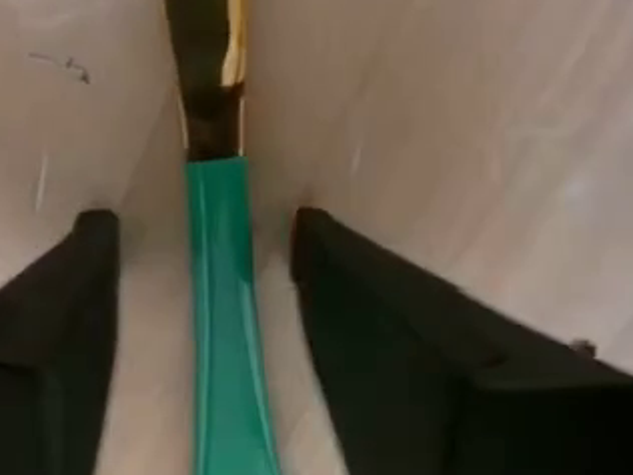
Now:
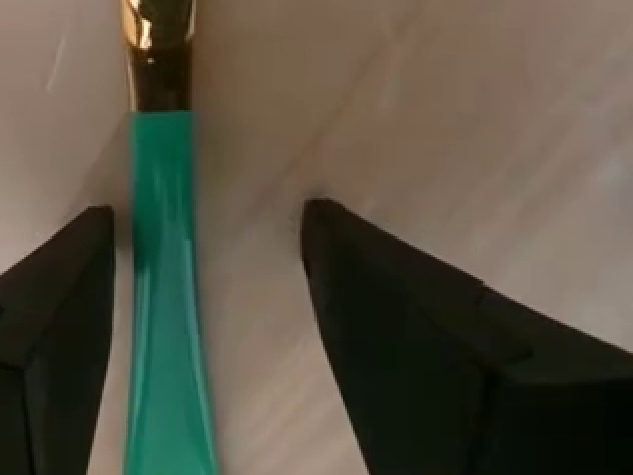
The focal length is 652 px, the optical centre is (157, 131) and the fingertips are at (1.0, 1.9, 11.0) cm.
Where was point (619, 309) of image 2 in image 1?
[603, 318]
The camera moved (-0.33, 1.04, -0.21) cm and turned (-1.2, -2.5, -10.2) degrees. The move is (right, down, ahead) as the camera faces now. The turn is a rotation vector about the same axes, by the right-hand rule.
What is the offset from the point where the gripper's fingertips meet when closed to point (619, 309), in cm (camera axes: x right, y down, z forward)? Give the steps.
Same point in image 1: (603, 318)
Lens distortion: small
Corrected for the turn = (603, 318) rotated by (1.2, 2.5, 10.2) degrees = (602, 389)
Disparity in y = 389 - 309 = 80 px
Pixels from centre = 389 - 131 = 258 px
Depth = (focal length * move down - pixels from centre * move ahead) / disparity = (652 * 1.04 - 258 * (-0.21)) / 80 = (678.08 - (-54.18)) / 80 = 732.26 / 80 = 9.2 cm
Right of the camera = (x - centre x) * depth / focal length = (619 - 157) * 9.2 / 652 = 6.5 cm
Down from the camera = (y - centre y) * depth / focal length = (309 - 131) * 9.2 / 652 = 2.5 cm
Offset = (right, down, depth) - fingertips = (6.5, 2.5, 9.2) - (1.0, 1.9, 11.0) = (5.5, 0.6, -1.8) cm
Is that point where the fingertips would close? no
